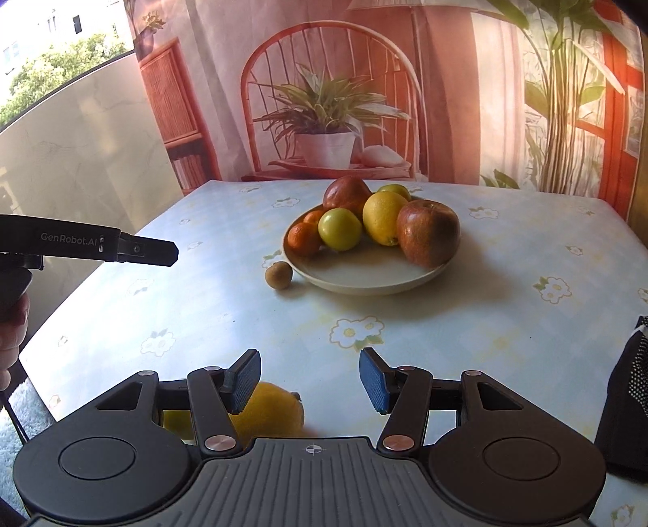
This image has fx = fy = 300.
(1) Depth to the point at 310,78, please. Measure in mm. Just the number.
Solution: 515
(2) Depth to the point at 525,180, please. Measure in mm. Just the number.
Solution: 475
(3) Depth to the point at 120,221, please. Measure in mm. Just the number.
Solution: 971
(4) Depth to the point at 130,103, please. Measure in mm. Just the number.
Solution: 775
